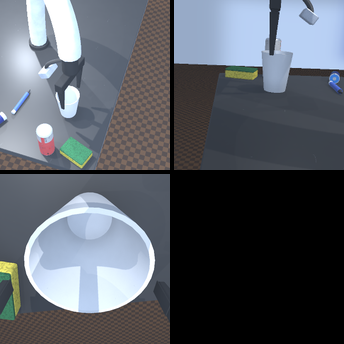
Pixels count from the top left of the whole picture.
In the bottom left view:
depth of the point at (124, 185)
I need it in m. Tell me briefly.
=> From where the picture was taken, the point at (124, 185) is about 0.174 m away.
Depth check: is the point at (11, 343) in front of the point at (62, 233) from the camera's point of view? Answer yes or no.
=> no
How far into the scene is the cup at (89, 256), counting from the camera? I need it in m. Tell me briefly.
=> The range from the camera to the cup at (89, 256) is 0.181 m.
Can you measure the cup at (89, 256) to the point at (124, 185)? I need it in m. Tell me briefly.
=> The straight-line distance between the cup at (89, 256) and the point at (124, 185) is 0.087 m.
